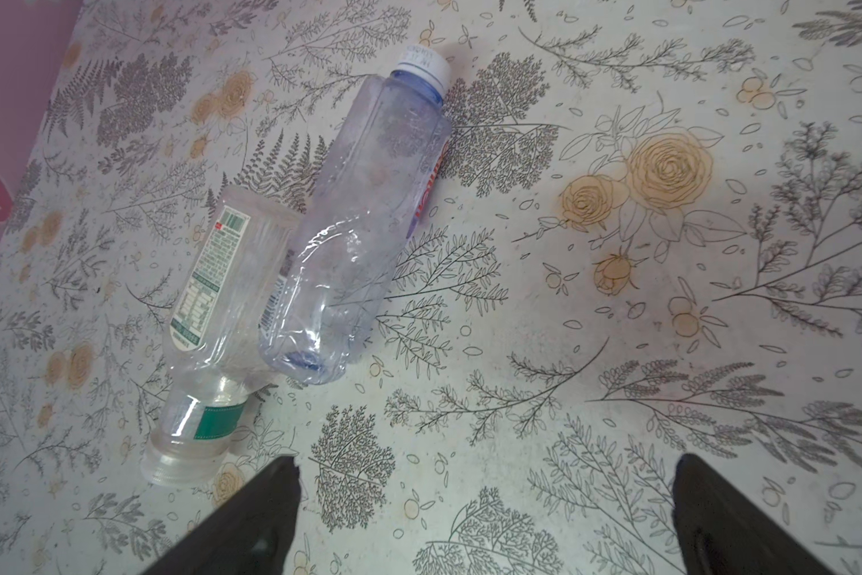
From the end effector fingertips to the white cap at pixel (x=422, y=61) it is 0.20 m.
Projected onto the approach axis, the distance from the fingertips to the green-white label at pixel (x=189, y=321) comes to 0.11 m.
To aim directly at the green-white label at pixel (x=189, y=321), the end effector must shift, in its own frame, down.
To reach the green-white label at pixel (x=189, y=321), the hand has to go left.
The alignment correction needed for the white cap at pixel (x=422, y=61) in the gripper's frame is 0.03 m left and 0.08 m up.
